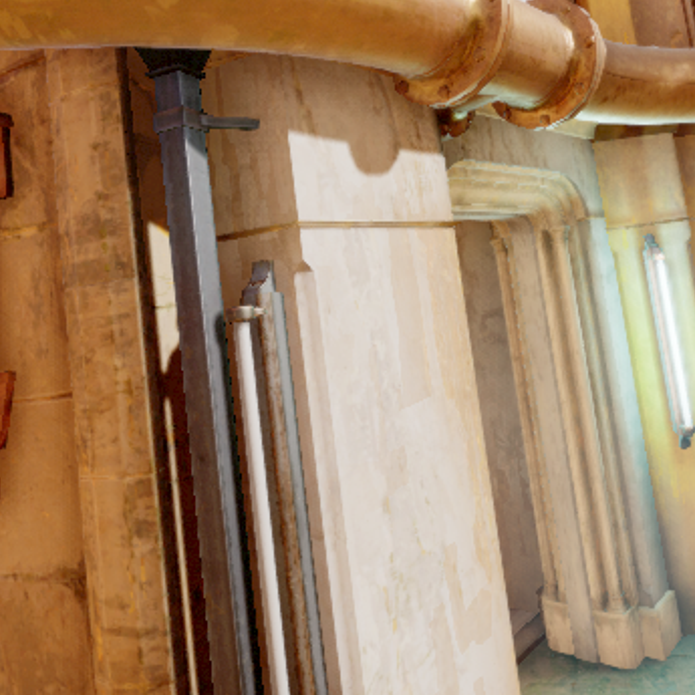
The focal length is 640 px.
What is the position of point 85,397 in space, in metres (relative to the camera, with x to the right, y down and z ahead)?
(-0.94, 0.15, 2.62)

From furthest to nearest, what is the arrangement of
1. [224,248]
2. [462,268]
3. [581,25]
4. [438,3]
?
[462,268] > [581,25] > [224,248] > [438,3]

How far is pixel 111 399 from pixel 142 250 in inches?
21.8

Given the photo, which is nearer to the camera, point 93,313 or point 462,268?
point 93,313

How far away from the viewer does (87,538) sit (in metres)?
2.69

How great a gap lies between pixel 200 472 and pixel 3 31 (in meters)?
1.58

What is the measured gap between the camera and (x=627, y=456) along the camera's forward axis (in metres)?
4.83

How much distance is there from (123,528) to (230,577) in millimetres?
428

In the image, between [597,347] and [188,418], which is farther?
[597,347]

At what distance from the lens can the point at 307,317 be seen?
260cm

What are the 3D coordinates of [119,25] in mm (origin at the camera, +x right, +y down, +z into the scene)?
(-728, -1045, 2052)

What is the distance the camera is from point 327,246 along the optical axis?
264 centimetres

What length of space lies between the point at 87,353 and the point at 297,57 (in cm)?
141

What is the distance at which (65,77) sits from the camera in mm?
2530

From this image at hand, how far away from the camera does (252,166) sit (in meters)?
2.62

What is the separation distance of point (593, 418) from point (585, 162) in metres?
1.97

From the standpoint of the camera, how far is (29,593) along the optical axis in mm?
2989

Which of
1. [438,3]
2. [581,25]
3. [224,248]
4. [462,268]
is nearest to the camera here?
[438,3]

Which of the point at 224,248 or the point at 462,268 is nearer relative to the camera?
the point at 224,248

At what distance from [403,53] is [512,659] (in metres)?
2.85

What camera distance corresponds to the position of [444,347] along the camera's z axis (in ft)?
10.2

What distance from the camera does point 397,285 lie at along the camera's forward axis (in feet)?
9.54

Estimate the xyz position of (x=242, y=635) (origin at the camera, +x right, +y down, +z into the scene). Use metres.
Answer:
(-0.33, 0.96, 2.52)
